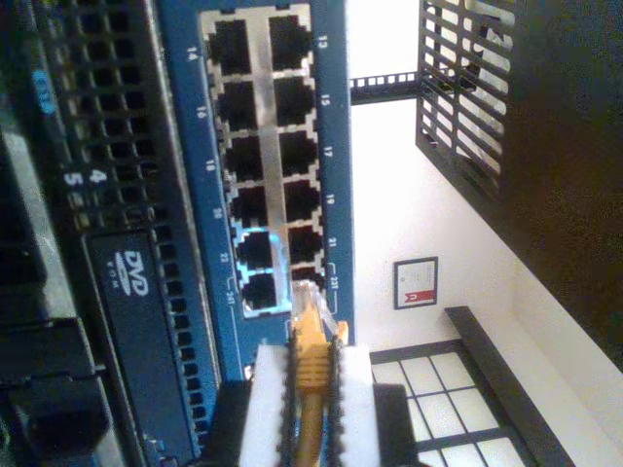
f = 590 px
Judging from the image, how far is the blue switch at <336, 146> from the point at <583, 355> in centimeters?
394.9 centimeters.

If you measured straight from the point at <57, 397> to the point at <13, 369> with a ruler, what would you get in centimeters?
1.5 centimeters.

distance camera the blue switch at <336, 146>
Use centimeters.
15.4 centimeters.

